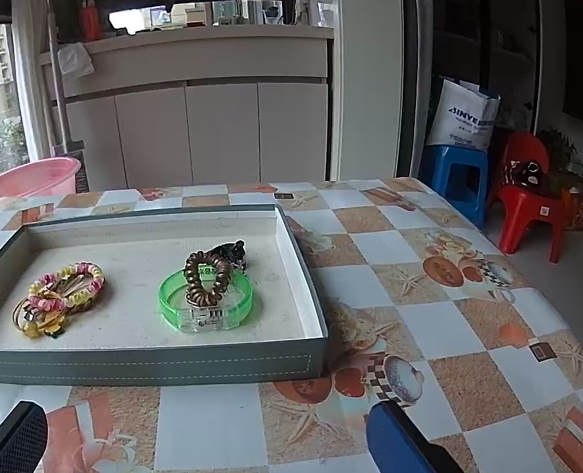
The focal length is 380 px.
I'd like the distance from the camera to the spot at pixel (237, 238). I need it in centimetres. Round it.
40 centimetres.
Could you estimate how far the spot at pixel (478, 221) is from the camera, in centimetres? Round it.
173 centimetres.
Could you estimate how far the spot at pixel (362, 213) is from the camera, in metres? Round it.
0.48 metres.
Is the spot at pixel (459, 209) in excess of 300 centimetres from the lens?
No.
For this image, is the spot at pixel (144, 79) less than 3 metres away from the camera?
Yes.
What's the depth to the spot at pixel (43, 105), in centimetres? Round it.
127 centimetres.
